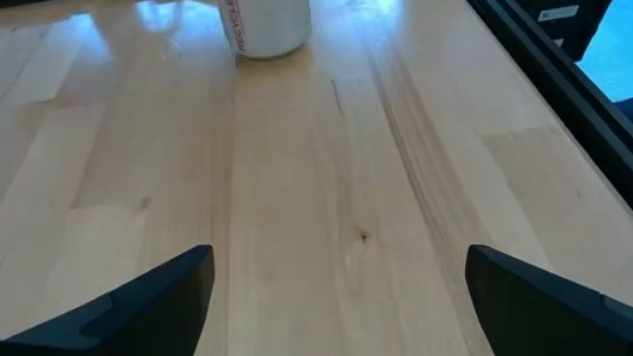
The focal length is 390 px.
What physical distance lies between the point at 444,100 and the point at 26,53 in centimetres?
35.1

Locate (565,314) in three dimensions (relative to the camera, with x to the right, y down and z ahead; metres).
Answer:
(0.045, 0.025, 0.071)

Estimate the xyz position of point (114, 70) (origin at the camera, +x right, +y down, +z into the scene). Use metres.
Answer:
(-0.159, -0.085, 0.300)

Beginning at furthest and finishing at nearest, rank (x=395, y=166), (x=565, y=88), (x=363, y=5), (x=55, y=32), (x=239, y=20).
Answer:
(x=55, y=32)
(x=363, y=5)
(x=239, y=20)
(x=565, y=88)
(x=395, y=166)

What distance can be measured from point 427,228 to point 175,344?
0.13 m

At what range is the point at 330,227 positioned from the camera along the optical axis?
7.39 inches

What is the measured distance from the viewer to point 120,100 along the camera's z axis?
0.27 meters

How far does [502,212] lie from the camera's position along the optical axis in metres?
0.18

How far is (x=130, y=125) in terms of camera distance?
0.833ft

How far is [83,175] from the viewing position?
22.7 cm

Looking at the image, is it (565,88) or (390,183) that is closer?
(390,183)

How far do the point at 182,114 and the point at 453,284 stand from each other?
193 mm

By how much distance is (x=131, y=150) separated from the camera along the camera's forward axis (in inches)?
9.33

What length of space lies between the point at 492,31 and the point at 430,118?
112mm

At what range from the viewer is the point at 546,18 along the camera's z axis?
0.48 metres

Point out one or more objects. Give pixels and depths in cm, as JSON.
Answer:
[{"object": "white can", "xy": [267, 16], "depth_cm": 26.5}]

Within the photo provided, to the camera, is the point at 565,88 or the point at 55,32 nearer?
the point at 565,88

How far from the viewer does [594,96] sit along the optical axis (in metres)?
0.22
